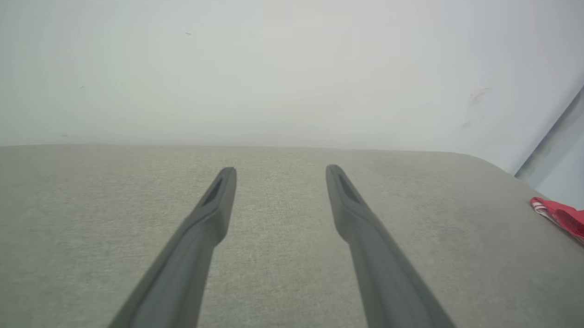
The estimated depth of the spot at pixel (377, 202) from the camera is 12.6 inches.
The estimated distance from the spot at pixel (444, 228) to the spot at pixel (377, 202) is 3.5 inches.
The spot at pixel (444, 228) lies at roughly 11.6 inches from the camera.
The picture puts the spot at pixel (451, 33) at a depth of 21.8 inches.
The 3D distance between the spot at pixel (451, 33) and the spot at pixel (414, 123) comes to 9.8 inches.
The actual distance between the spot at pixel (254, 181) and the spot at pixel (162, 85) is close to 13.0 inches.
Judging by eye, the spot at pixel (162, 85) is 18.6 inches from the camera.
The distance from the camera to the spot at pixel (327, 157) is 16.6 inches.
